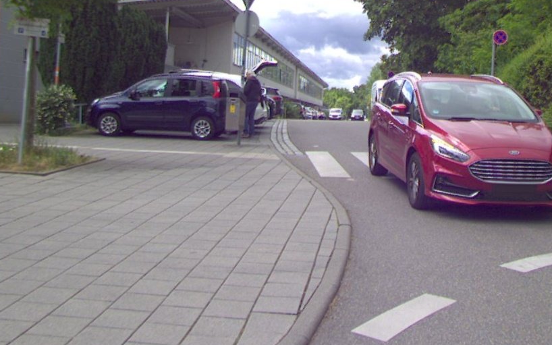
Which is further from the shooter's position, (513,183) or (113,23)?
(113,23)

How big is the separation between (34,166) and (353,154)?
601 cm

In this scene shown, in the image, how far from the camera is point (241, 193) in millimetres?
8427

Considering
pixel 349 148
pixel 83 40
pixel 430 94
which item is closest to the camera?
pixel 430 94

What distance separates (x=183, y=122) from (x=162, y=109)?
587 millimetres

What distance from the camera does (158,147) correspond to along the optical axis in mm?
13508

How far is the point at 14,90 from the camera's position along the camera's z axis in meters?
25.2

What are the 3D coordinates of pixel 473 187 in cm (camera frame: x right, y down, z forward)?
(219, 16, 736)

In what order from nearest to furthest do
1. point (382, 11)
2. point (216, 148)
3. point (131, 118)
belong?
1. point (216, 148)
2. point (131, 118)
3. point (382, 11)

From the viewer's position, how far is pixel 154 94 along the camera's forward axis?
16.3 metres

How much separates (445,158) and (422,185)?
505mm

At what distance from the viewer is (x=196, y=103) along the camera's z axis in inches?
639

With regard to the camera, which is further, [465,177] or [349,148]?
[349,148]

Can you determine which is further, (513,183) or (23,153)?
(23,153)

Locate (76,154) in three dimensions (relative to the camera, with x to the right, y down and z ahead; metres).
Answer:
(-3.16, -0.29, 10.99)

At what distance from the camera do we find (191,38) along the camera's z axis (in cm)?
5267

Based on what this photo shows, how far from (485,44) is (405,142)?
22.9m

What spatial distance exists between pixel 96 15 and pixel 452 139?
13147 millimetres

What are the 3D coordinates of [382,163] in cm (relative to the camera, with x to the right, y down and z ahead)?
(171, -15, 1065)

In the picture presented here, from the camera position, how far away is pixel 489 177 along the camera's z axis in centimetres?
726

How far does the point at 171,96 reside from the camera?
53.3 feet

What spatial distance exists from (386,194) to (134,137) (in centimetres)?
832

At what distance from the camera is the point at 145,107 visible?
16.3 metres
